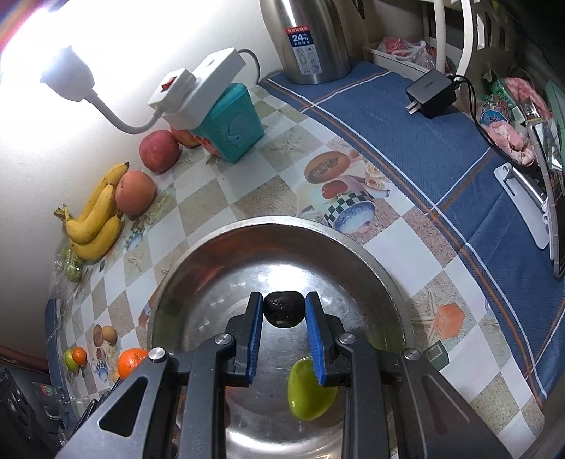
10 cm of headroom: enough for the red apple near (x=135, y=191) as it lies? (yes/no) yes
